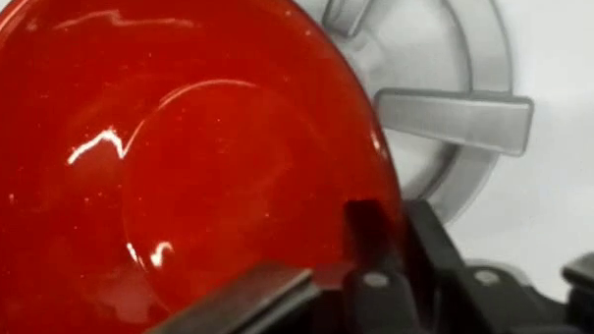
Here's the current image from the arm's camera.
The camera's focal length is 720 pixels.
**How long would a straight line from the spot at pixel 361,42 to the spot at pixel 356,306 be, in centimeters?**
16.6 centimeters

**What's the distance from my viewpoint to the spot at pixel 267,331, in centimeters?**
11.2 centimeters

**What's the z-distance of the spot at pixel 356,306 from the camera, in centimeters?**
11.1 centimeters

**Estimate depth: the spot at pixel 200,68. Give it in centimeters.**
21.1 centimeters

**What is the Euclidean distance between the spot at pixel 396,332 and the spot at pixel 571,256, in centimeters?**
19.2 centimeters

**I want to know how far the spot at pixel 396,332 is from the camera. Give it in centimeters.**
10.1 centimeters

